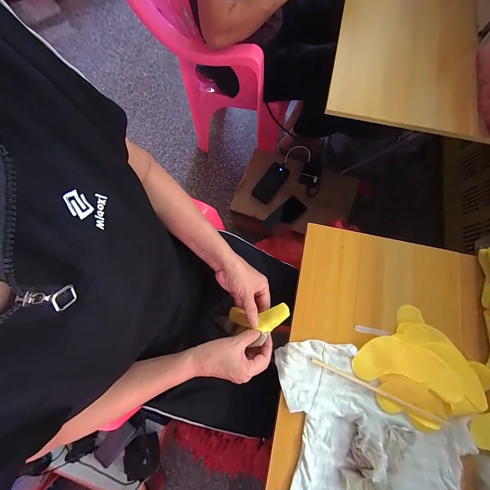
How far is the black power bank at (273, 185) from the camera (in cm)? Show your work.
Opposite edges: (284, 165), (257, 200)
True size ≈ 16.4 cm
Apparent size = √((284 - 257)² + (200 - 165)²) = 44 px
Focal length ≈ 220 px
Depth = focal length × true size / apparent size = 220 × 16.4 / 44 = 82.0 cm
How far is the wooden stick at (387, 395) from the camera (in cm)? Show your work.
Opposite edges: (311, 359), (445, 424)
True size ≈ 24.9 cm
Apparent size = √((445 - 311)² + (424 - 359)²) = 149 px
Depth = focal length × true size / apparent size = 220 × 24.9 / 149 = 36.8 cm
